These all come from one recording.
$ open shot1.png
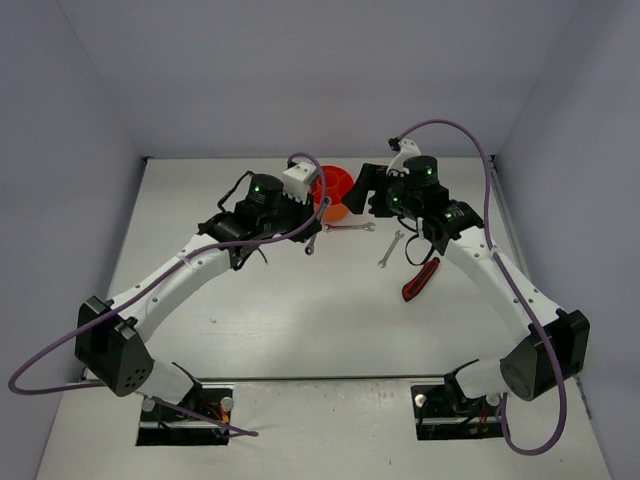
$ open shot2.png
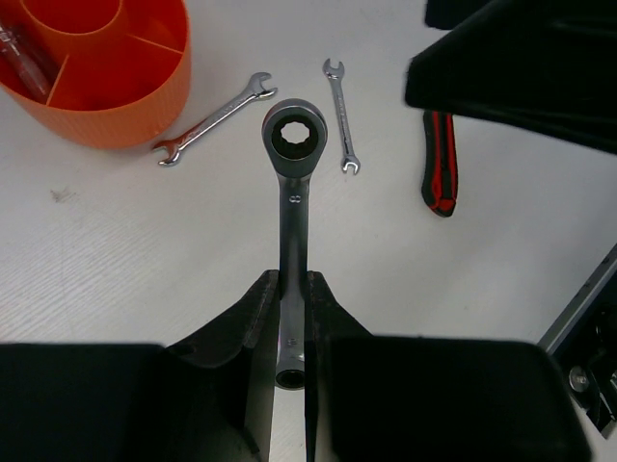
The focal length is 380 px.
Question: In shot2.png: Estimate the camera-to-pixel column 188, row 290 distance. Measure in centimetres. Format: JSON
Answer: {"estimate_cm": 34.6}

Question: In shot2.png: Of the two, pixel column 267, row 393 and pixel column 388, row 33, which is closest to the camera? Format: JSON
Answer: {"estimate": "pixel column 267, row 393"}

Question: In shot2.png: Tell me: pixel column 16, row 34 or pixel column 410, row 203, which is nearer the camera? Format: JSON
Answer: {"estimate": "pixel column 16, row 34"}

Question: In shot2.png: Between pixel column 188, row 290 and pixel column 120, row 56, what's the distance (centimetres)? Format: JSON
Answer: {"estimate_cm": 19.9}

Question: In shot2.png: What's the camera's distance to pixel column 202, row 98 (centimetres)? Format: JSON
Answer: {"estimate_cm": 37.8}

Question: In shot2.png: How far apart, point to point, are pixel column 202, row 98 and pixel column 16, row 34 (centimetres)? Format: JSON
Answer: {"estimate_cm": 15.3}

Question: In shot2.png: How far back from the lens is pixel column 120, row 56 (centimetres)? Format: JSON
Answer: {"estimate_cm": 28.1}

